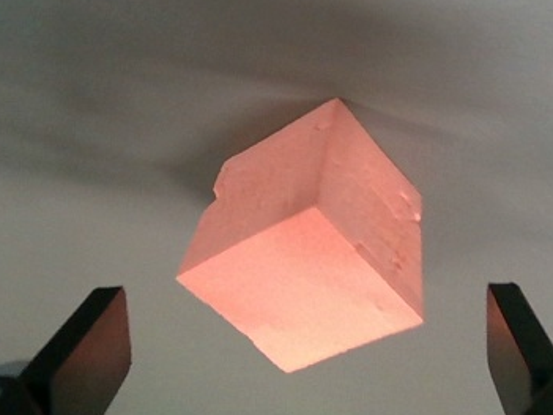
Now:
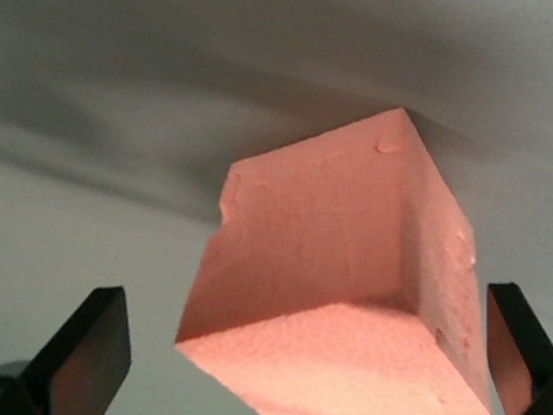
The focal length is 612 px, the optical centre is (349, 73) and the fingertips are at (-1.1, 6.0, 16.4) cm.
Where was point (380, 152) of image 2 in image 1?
[318, 129]
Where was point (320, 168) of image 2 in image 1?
[279, 148]
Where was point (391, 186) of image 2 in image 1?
[322, 149]
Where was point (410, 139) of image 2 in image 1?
[343, 119]
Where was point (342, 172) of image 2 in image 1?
[293, 148]
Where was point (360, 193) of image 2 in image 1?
[303, 156]
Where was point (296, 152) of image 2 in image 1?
[266, 142]
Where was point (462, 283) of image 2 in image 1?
[401, 228]
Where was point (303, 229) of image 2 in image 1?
[262, 186]
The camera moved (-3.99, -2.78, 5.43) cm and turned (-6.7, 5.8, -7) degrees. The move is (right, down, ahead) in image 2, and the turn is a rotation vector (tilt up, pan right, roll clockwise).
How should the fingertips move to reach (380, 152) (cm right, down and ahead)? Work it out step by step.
Same point in image 1: (318, 129)
Lens distortion: small
With the camera's turn undone = (318, 129) rotated by (6.7, -5.8, 7) degrees = (253, 50)
Parallax in x = 253 - 380 = -127 px
Pixels from centre = 253 - 349 = -96 px
Depth = (focal length × move right - pixels from centre × move ahead) / parallax = (612 × (-3.99) - (-96) × 5.43) / (-127) = (-2441.88 - (-521.28)) / (-127) = -1920.6 / (-127) = 15.1 cm
Right of the camera = (x - centre x) × depth / focal length = (380 - 349) × 15.1 / 612 = 0.8 cm
Down from the camera = (y - centre y) × depth / focal length = (152 - 73) × 15.1 / 612 = 1.9 cm
From the fingertips = (right, down, depth) - fingertips = (0.8, 1.9, 15.1) - (-1.1, 6.0, 16.4) = (1.9, -4.1, -1.3) cm
Between the fingers? no
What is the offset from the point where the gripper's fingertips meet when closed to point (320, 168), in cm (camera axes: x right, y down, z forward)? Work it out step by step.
Same point in image 1: (279, 148)
Lens distortion: small
With the camera's turn undone = (279, 148) rotated by (6.7, -5.8, 7) degrees = (212, 64)
Parallax in x = 212 - 320 = -108 px
Pixels from centre = 212 - 349 = -137 px
Depth = (focal length × move right - pixels from centre × move ahead) / parallax = (612 × (-3.99) - (-137) × 5.43) / (-108) = (-2441.88 - (-743.91)) / (-108) = -1697.97 / (-108) = 15.7 cm
Right of the camera = (x - centre x) × depth / focal length = (320 - 349) × 15.7 / 612 = -0.7 cm
Down from the camera = (y - centre y) × depth / focal length = (168 - 73) × 15.7 / 612 = 2.4 cm
From the fingertips = (right, down, depth) - fingertips = (-0.7, 2.4, 15.7) - (-1.1, 6.0, 16.4) = (0.4, -3.6, -0.7) cm
Between the fingers? no
